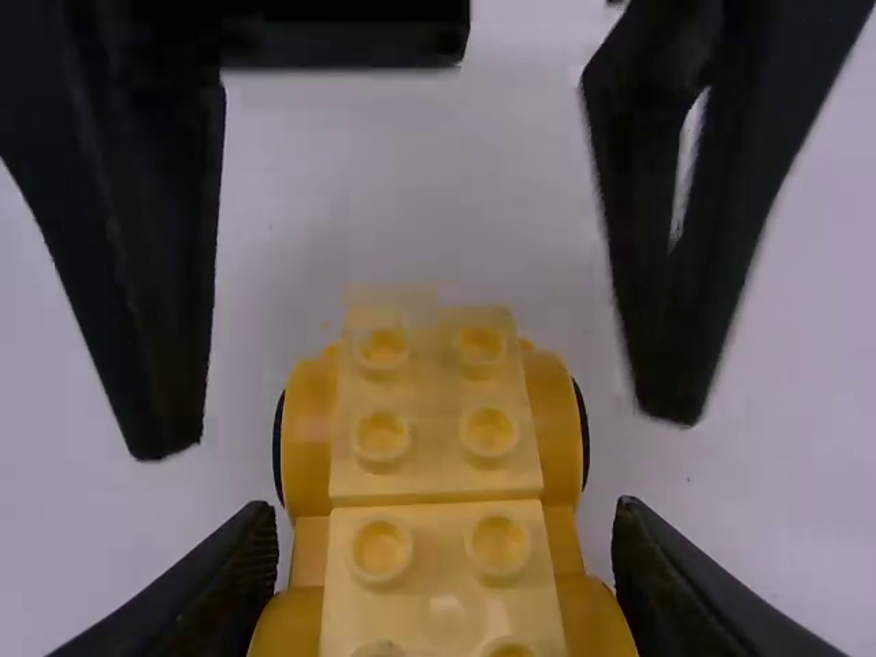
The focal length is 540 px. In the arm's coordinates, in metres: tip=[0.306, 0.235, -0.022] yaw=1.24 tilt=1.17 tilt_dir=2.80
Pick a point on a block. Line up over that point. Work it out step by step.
Block: pixel (440, 581)
Spot straight below the gripper: (443, 531)
Error right in the image ≈ -0.001 m
Error up in the image ≈ -0.015 m
Image right, in the arm's axes = (cos(yaw), sin(yaw)) = (cos(1.24), sin(1.24)) = (0.325, 0.946)
Image up, in the arm's axes = (-sin(yaw), cos(yaw)) = (-0.946, 0.325)
Move = error right * image right + error up * image up = -0.001 * (0.325, 0.946) + (-0.015) * (-0.946, 0.325) = (0.014, -0.006) m
Goal = tip + move = (0.306, 0.235) + (0.014, -0.006) = (0.320, 0.229) m
Length of the move = sqrt(0.014^2 + (-0.006)^2) = 0.015 m
Lined up before moving (within 0.02 m)? 0.015 < 0.02, so yes
